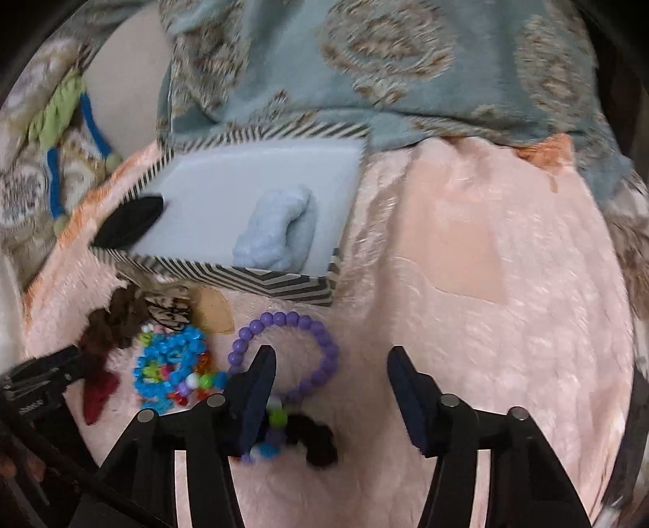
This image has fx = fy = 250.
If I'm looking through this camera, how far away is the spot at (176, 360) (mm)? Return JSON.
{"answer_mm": 151}
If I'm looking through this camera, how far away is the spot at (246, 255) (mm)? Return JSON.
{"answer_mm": 163}
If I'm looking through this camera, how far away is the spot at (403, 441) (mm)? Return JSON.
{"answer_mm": 111}
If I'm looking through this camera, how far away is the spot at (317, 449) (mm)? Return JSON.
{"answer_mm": 104}
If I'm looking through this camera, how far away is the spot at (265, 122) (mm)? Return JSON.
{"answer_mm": 331}
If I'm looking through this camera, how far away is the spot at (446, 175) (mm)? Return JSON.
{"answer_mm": 223}
